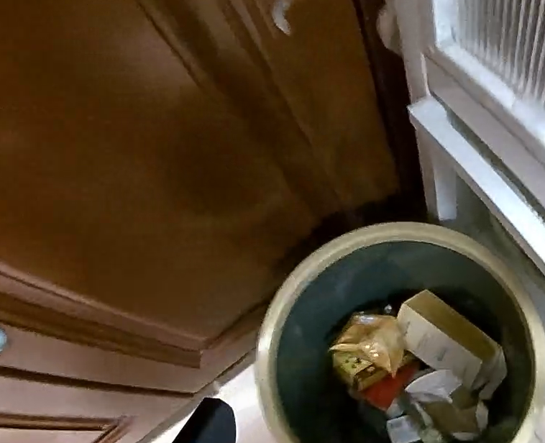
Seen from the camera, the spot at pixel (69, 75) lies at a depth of 0.195 meters.
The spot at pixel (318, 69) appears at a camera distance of 0.261 meters.
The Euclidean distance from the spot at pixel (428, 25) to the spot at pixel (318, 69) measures 0.108 meters.
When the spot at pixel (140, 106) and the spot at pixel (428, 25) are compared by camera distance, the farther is the spot at pixel (140, 106).
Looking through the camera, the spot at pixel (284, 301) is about 0.383 meters away.
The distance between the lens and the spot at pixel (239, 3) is 0.205 meters.
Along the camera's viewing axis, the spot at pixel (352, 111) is 0.301 meters out.
